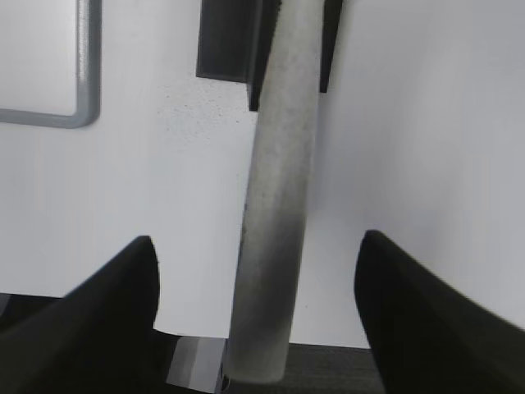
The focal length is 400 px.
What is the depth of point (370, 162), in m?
0.260
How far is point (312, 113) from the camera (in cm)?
10.9
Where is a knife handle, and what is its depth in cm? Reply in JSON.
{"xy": [275, 189], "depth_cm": 11.0}
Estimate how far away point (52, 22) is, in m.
0.220
